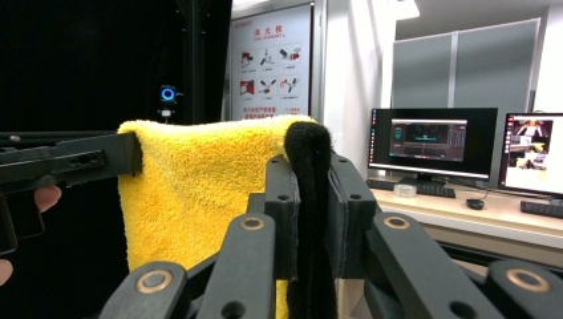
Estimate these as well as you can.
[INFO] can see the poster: Y
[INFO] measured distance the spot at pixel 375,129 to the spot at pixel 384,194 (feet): 1.5
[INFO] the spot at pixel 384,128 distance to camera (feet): 5.6
